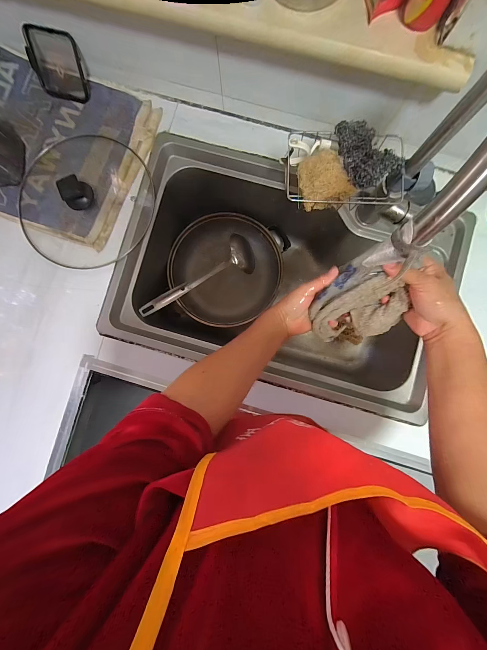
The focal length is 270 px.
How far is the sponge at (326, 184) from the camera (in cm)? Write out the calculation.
Edges: (309, 155), (335, 207)
Physical size ~ 9.1 cm
Size in the image = sqrt((335 - 309)**2 + (207 - 155)**2) = 58 px
Depth = focal length * physical size / size in the image = 270 * 9.1 / 58 = 42.4 cm
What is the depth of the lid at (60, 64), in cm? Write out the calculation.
Edges: (23, 24), (87, 102)
Physical size ~ 20.2 cm
Size in the image = sqrt((87 - 23)**2 + (102 - 24)**2) = 101 px
Depth = focal length * physical size / size in the image = 270 * 20.2 / 101 = 54.0 cm
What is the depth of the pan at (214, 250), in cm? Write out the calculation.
Edges: (166, 270), (282, 270)
Physical size ~ 31.4 cm
Size in the image = 282 - 166 = 116 px
Depth = focal length * physical size / size in the image = 270 * 31.4 / 116 = 73.1 cm
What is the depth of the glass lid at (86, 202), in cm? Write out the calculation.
Edges: (18, 202), (155, 202)
Physical size ~ 27.5 cm
Size in the image = 155 - 18 = 137 px
Depth = focal length * physical size / size in the image = 270 * 27.5 / 137 = 54.2 cm
